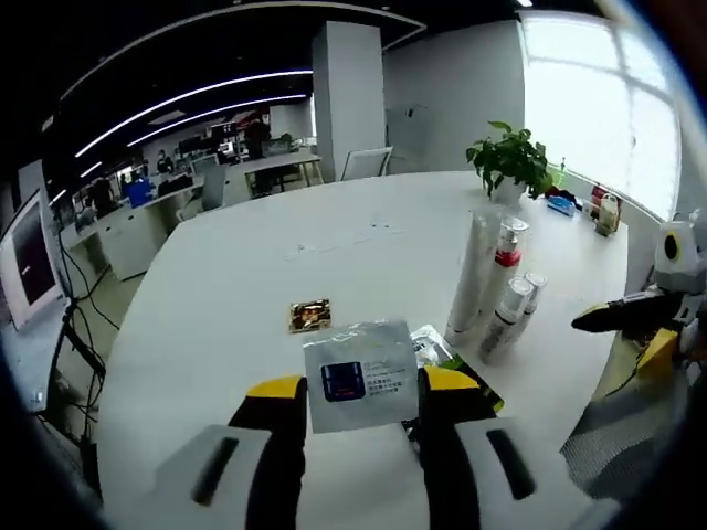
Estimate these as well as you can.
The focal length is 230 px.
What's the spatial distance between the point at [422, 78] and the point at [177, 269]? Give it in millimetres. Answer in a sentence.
The distance separating the point at [422, 78] and the point at [177, 269] is roughly 3466 millimeters.

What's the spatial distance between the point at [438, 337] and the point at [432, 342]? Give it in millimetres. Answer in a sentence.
The distance separating the point at [438, 337] and the point at [432, 342] is roughly 13 millimeters.

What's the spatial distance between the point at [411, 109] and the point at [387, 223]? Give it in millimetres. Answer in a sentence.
The distance separating the point at [411, 109] and the point at [387, 223] is roughly 3093 millimeters.

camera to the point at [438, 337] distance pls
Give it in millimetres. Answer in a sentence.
The camera sees the point at [438, 337] at a depth of 295 millimeters.

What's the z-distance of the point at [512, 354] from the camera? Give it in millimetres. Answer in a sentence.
The point at [512, 354] lies at roughly 255 millimeters from the camera.

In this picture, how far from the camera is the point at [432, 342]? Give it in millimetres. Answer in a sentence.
In this image, the depth of the point at [432, 342] is roughly 288 millimeters.

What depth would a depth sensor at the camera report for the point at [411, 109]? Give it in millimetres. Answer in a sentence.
The point at [411, 109] appears at a camera distance of 2770 millimeters.

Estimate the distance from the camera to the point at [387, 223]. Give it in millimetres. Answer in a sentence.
The photo places the point at [387, 223] at a depth of 628 millimeters.

